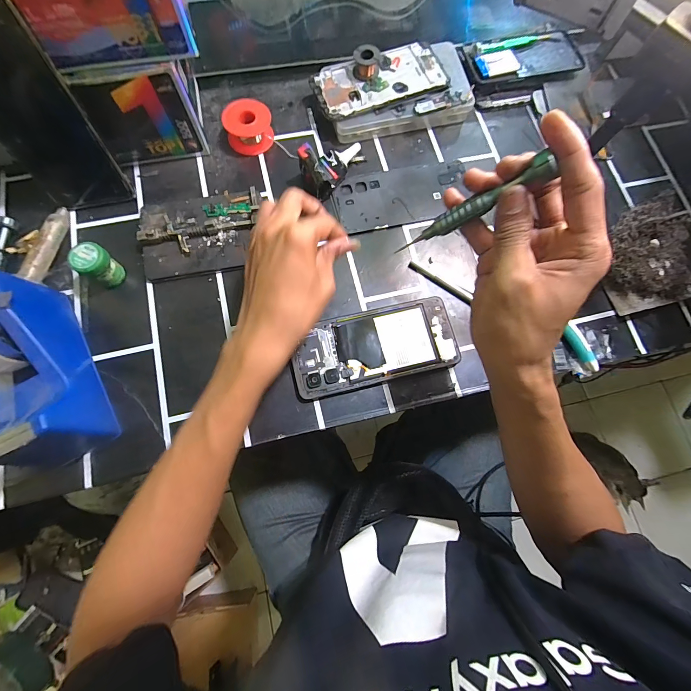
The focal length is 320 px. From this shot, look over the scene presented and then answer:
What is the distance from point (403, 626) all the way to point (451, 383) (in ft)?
0.68

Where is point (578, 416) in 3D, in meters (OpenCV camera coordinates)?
(0.792, 0.242, 1.099)

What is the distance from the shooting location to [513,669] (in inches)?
7.55

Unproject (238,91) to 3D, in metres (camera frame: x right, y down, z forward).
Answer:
(-0.137, -0.326, 0.415)

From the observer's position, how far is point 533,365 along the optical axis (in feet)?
0.71

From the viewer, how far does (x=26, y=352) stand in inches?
10.04

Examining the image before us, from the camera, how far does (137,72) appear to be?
11.42 inches

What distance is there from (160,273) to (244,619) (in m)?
1.07

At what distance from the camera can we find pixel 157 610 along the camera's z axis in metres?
0.23

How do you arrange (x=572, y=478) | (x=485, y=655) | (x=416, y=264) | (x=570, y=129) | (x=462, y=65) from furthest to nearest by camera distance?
(x=462, y=65) > (x=416, y=264) > (x=572, y=478) > (x=485, y=655) > (x=570, y=129)

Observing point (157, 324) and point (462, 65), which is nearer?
point (157, 324)

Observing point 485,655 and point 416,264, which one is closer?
point 485,655

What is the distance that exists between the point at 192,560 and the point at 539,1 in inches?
19.60

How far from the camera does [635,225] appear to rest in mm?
335

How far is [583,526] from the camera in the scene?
0.28 m

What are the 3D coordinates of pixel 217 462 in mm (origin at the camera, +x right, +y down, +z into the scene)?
(-93, 84, 233)

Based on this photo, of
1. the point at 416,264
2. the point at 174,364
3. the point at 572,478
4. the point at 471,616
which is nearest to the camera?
the point at 471,616

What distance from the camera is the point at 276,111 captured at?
1.323ft

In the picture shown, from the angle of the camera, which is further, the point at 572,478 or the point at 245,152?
the point at 245,152

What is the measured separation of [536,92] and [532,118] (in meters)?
0.04

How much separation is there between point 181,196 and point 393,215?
239 mm

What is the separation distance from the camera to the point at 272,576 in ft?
1.60

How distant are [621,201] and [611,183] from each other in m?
0.03
